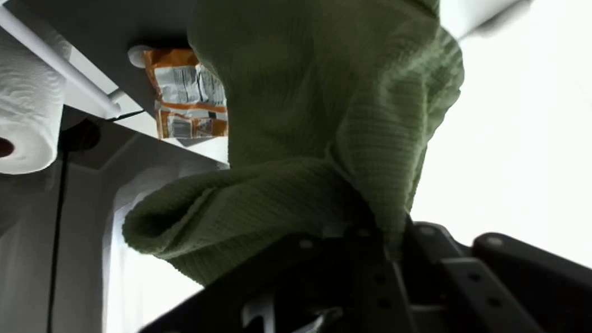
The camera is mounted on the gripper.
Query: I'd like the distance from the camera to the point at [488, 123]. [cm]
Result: The camera is 77.2 cm from the point at [488, 123].
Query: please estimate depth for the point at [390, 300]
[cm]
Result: Approximately 9.0 cm.
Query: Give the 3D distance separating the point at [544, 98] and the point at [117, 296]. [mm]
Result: I'd say 1319 mm.
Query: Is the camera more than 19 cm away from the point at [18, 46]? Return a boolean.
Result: True
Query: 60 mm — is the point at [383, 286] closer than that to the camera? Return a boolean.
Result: False
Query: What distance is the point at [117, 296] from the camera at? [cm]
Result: Somewhere near 135.4 cm.
